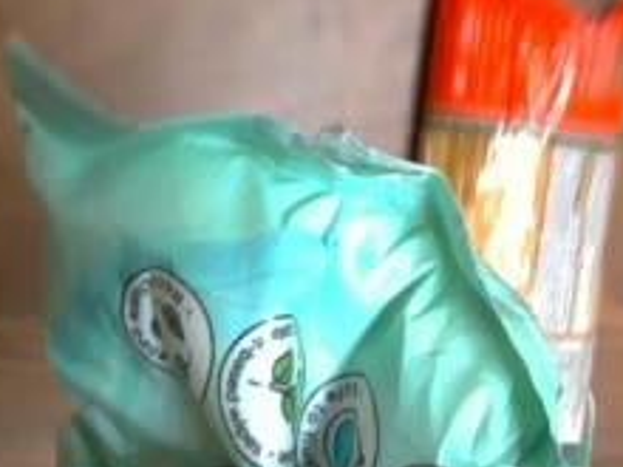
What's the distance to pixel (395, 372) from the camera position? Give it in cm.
9
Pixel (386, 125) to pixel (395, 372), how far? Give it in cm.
29
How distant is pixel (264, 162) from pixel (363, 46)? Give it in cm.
29
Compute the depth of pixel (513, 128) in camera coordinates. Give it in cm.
35
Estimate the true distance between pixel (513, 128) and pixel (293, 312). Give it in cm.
28
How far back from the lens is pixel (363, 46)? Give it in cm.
38
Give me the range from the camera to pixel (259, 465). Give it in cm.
9
